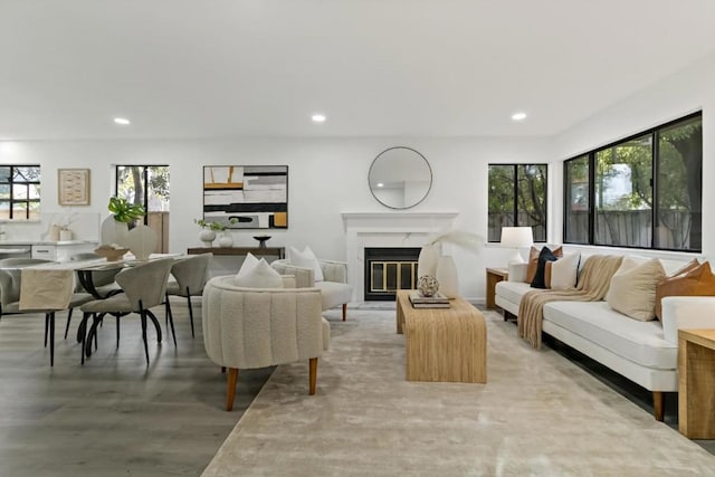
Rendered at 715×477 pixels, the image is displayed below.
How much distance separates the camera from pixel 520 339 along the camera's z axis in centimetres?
363

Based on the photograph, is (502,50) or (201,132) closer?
(502,50)

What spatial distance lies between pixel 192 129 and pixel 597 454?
547 cm

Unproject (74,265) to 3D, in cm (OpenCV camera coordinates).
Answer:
(-234, 22, 305)

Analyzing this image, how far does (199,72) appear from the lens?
3.30 metres

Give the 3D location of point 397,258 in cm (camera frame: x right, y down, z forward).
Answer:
(59, 30, 548)

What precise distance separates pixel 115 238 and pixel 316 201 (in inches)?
106

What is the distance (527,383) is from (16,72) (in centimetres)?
499

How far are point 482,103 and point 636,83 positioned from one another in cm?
141

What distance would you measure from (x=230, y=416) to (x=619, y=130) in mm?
4648

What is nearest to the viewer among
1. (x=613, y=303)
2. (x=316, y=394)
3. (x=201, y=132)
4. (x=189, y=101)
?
(x=316, y=394)

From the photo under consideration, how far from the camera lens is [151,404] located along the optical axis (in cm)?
224

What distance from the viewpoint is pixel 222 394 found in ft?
7.83

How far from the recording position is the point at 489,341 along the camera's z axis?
3568mm

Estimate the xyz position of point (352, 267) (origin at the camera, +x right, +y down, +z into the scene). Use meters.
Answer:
(-0.07, 0.43, 5.40)

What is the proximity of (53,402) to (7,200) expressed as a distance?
5350 millimetres

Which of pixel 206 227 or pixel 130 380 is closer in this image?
pixel 130 380

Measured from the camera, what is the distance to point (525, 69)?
10.6ft

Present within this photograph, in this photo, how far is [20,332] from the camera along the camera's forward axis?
12.7ft

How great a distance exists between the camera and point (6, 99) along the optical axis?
4.02m

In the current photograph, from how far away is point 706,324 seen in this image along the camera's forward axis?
2.02 meters

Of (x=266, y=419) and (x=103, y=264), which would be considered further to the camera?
(x=103, y=264)

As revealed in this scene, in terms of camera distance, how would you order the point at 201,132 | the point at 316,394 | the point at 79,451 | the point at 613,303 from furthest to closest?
the point at 201,132, the point at 613,303, the point at 316,394, the point at 79,451
